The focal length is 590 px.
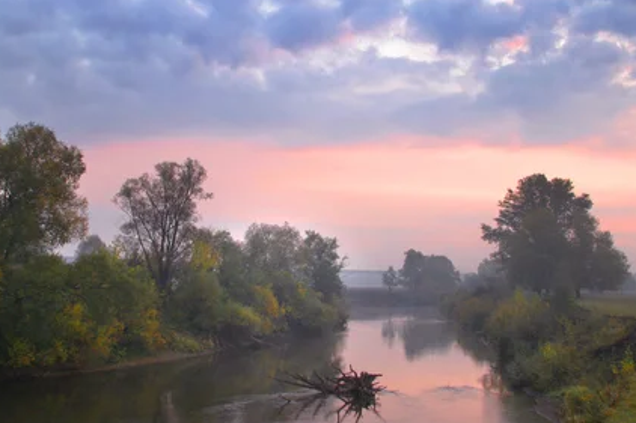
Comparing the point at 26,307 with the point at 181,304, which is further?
the point at 181,304

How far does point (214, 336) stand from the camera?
56.7 meters

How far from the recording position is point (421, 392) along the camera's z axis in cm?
3528

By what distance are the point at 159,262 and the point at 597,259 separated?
45556mm

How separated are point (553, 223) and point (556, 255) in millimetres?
3618

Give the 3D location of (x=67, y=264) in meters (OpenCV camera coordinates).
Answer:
(-16.53, 3.48, 38.20)

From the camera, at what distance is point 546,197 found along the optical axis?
73229mm

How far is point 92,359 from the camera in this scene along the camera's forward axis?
40.6 m

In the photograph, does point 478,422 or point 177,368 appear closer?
point 478,422

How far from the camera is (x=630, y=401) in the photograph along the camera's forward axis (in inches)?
721

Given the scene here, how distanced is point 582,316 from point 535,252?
21.9 metres

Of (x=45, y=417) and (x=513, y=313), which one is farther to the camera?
(x=513, y=313)

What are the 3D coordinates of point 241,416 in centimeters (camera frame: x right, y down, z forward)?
(-367, 983, 2839)

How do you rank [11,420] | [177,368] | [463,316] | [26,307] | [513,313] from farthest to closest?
[463,316] > [513,313] > [177,368] > [26,307] > [11,420]

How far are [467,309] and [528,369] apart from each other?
38.4 metres

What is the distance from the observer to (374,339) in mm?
68459

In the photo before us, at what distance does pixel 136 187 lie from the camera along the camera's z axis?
56421mm

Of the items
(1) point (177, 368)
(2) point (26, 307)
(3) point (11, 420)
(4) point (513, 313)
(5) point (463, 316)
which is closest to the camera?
(3) point (11, 420)

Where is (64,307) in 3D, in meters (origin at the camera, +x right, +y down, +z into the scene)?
(-16.15, 6.13, 36.93)

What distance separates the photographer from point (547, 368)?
1380 inches

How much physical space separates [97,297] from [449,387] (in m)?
23.2

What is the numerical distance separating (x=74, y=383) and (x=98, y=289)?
599 centimetres

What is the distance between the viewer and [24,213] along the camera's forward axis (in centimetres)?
3485
